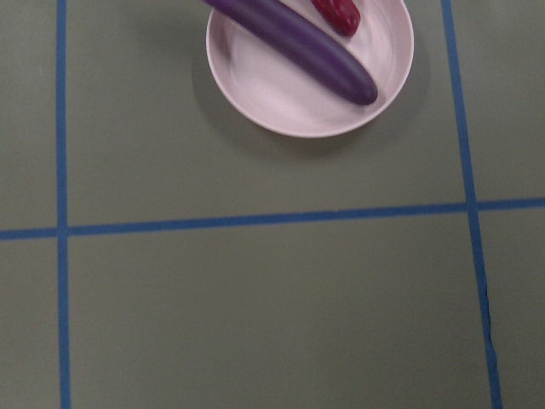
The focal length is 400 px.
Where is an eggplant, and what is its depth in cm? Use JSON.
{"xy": [267, 19], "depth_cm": 34.0}
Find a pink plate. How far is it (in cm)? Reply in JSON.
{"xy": [269, 89], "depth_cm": 39.2}
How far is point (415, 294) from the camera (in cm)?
37.3
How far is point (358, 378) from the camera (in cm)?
36.3
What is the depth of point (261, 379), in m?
0.363
